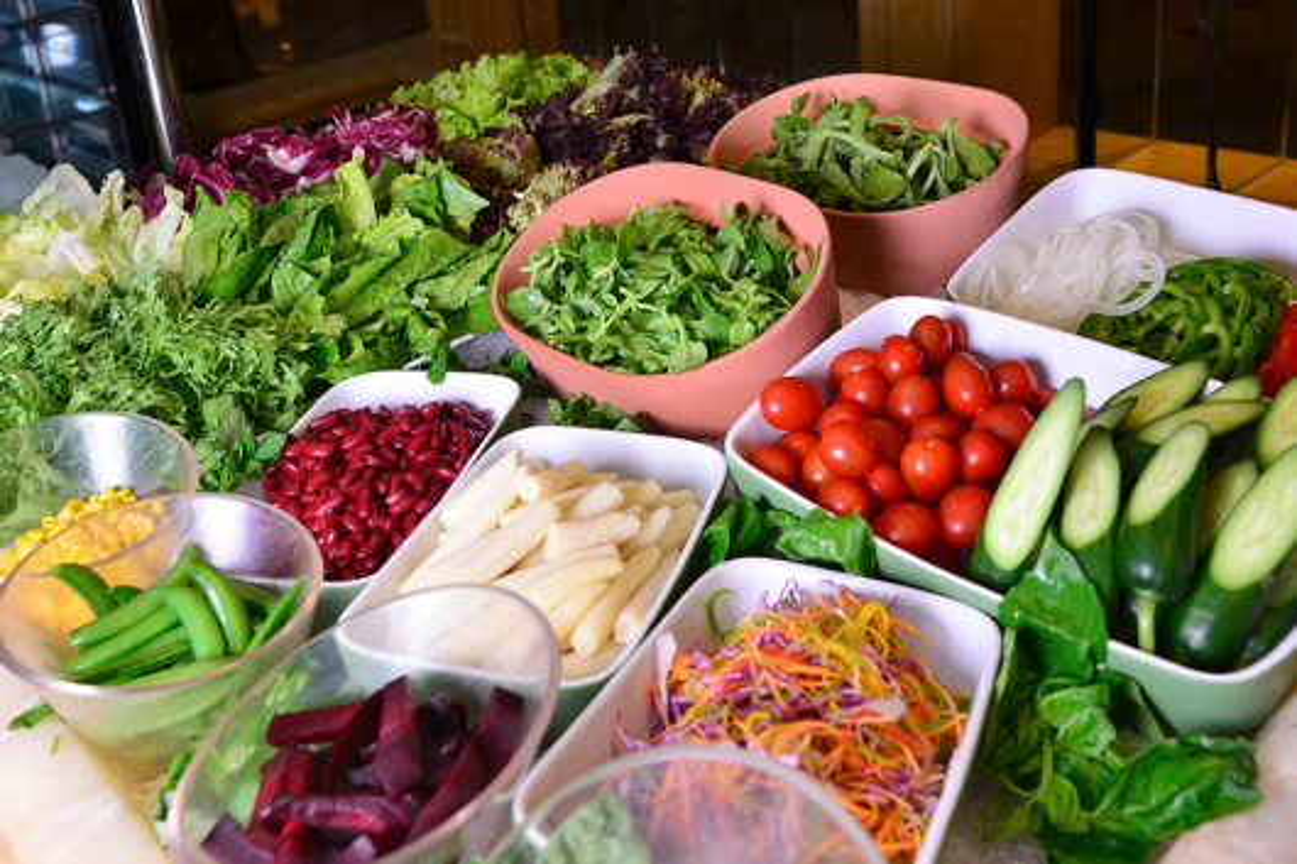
Prompt: Which is the longer object end to end, the green herb bunch @ (661, 290) or the clear glass bowl @ (693, 816)?
Response: the green herb bunch

Prompt: Does the red cherry tomato pile @ (906, 436) have a width larger than 0.093 m? (yes/no)
Response: yes

Prompt: Please check if the large pink bowl @ (720, 375)'s width goes beyond 0.34 m. (yes/no)
Response: no

Prompt: Which has more distance from the camera: the red cherry tomato pile @ (906, 436) or the clear glass bowl @ (693, 816)?
Response: the red cherry tomato pile

